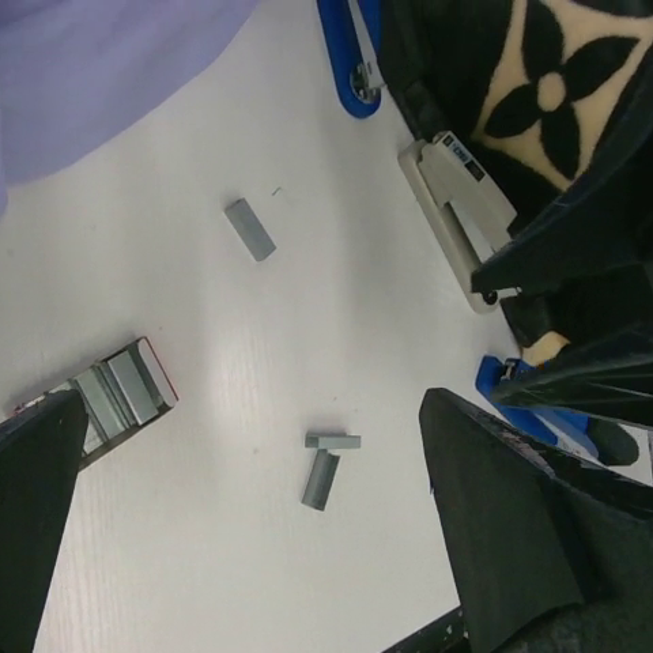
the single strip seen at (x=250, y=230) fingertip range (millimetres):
210
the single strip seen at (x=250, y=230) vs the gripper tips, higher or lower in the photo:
higher
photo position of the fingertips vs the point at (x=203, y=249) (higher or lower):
lower
